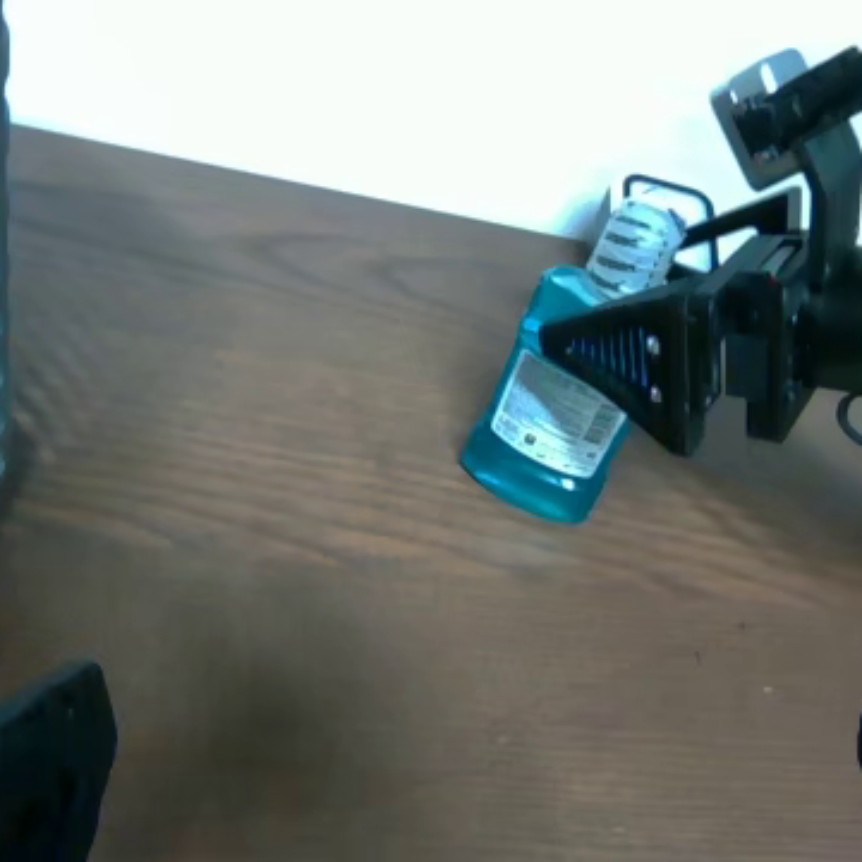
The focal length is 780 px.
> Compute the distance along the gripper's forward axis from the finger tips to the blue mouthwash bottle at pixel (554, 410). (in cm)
I'd say 28.0 cm.
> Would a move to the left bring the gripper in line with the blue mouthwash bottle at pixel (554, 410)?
No
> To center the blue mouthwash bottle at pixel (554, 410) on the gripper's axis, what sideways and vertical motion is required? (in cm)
It's 3.6 cm to the right and 8.7 cm down.
